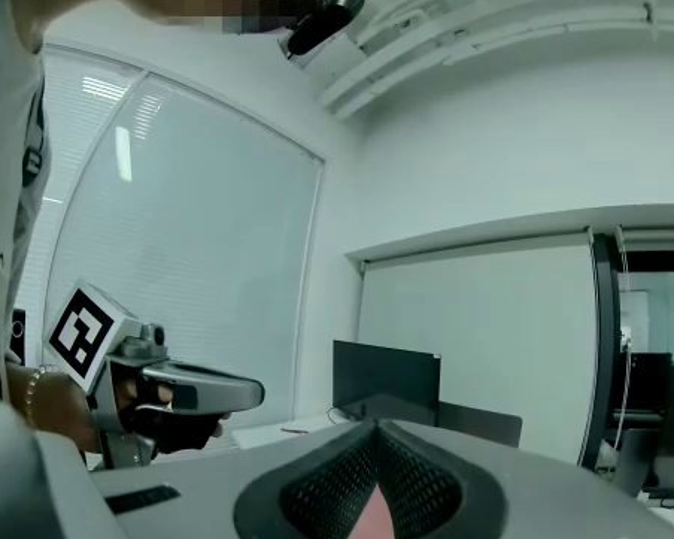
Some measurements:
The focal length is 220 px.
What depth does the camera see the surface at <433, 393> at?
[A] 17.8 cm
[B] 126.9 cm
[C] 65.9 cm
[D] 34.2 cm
[C] 65.9 cm
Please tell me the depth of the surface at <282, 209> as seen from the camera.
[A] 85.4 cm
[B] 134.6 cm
[B] 134.6 cm
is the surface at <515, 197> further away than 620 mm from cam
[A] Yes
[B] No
[A] Yes
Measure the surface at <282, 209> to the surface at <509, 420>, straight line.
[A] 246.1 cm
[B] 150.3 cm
[B] 150.3 cm
